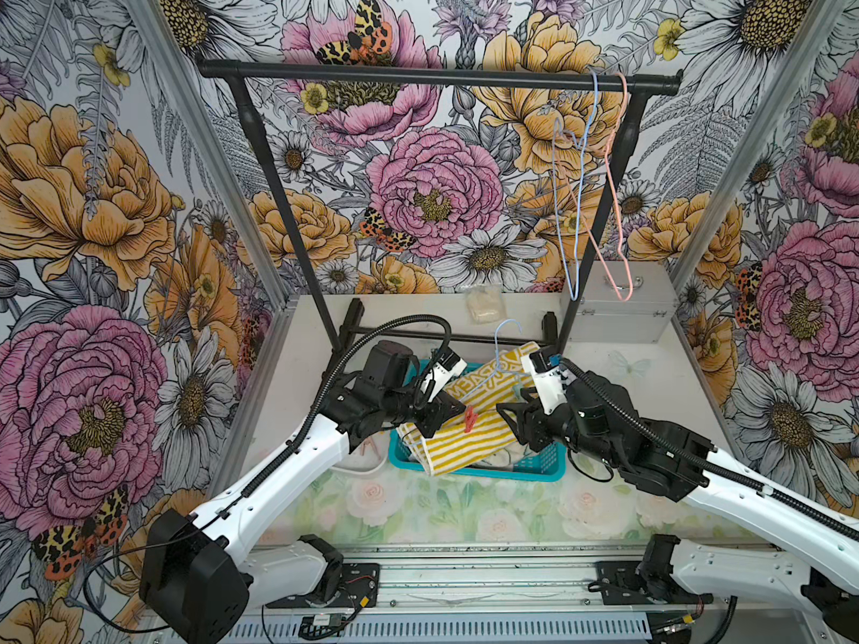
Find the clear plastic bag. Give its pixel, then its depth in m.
(486, 303), 1.196 m
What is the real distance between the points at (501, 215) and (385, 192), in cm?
29.9
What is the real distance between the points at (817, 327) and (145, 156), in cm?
127.9
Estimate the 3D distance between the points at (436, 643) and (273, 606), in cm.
29.8
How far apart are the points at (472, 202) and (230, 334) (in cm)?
69.0
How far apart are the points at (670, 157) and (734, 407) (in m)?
0.619
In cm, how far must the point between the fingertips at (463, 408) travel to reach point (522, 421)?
18.5
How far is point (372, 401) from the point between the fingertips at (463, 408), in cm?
21.2
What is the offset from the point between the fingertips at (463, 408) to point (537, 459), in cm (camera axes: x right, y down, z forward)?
16.5, 13.8, 14.4
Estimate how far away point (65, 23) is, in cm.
58.7
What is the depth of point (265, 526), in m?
0.455
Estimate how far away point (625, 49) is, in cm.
79.1
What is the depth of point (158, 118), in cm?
77.2
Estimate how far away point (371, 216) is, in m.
1.066
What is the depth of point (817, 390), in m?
0.767
